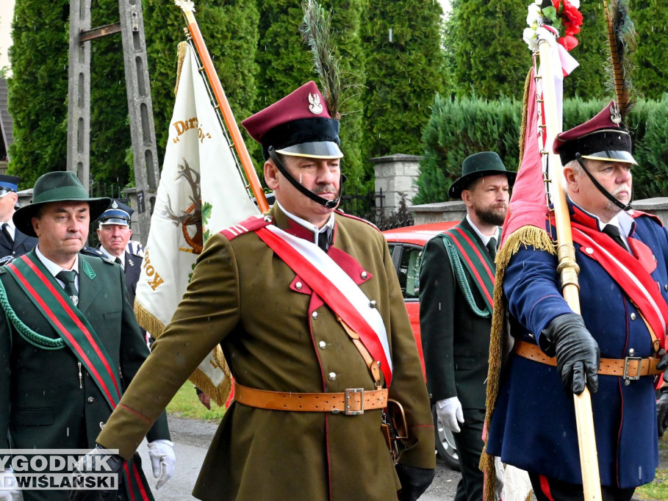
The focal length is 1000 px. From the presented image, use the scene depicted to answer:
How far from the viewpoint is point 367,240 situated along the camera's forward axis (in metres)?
3.82

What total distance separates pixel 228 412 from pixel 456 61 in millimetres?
11501

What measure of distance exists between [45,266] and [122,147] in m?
15.9

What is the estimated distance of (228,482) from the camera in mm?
3569

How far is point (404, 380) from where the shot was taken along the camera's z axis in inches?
145

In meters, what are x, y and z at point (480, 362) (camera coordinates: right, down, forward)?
(0.78, 0.60, 5.33)

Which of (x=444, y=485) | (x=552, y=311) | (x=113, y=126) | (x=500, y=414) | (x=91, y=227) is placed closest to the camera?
(x=552, y=311)

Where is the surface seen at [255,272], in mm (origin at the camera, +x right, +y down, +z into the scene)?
(-276, 79, 3524)

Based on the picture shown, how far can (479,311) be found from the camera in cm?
532

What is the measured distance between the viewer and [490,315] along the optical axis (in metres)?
5.33

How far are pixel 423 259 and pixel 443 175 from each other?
6.58 metres

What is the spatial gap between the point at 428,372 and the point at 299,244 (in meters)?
1.81

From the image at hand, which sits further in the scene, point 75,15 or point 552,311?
point 75,15

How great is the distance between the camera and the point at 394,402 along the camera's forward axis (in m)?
3.64

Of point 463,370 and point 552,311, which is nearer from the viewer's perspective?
point 552,311

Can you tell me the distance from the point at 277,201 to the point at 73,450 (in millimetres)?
1490

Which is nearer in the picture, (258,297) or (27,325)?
(258,297)

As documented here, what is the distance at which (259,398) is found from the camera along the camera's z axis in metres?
3.50

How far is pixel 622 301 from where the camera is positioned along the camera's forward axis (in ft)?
12.3

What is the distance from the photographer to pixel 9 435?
4.30 m

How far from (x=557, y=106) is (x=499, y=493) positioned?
211cm

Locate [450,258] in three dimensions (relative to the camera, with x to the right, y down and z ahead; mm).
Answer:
(627, 45, 5370)

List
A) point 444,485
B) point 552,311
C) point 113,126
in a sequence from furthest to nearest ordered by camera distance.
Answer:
point 113,126 → point 444,485 → point 552,311
